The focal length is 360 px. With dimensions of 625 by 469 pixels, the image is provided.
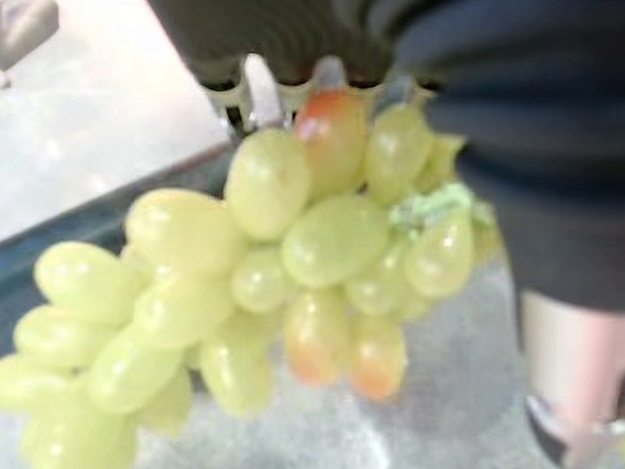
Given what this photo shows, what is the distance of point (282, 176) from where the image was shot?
84 millimetres

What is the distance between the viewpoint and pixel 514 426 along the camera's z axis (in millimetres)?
411

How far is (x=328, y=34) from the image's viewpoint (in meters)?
0.070

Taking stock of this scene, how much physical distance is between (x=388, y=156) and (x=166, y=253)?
59 mm

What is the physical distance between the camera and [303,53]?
7.6 cm

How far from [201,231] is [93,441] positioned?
0.217 feet

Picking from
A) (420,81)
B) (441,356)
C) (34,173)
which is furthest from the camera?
(34,173)

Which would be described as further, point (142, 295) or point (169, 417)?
point (169, 417)

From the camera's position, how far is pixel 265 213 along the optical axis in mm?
86

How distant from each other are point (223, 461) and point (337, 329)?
49.0 centimetres

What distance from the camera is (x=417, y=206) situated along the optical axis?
0.094 metres

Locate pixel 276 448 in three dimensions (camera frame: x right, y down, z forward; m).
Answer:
(-0.048, 0.288, 0.476)

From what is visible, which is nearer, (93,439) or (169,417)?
(93,439)

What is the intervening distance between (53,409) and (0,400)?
22mm

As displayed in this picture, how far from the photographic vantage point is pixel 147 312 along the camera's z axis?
0.306ft

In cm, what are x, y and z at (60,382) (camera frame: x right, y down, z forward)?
(-6.9, 4.1, 10.1)

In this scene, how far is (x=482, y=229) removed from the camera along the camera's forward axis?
0.310 ft
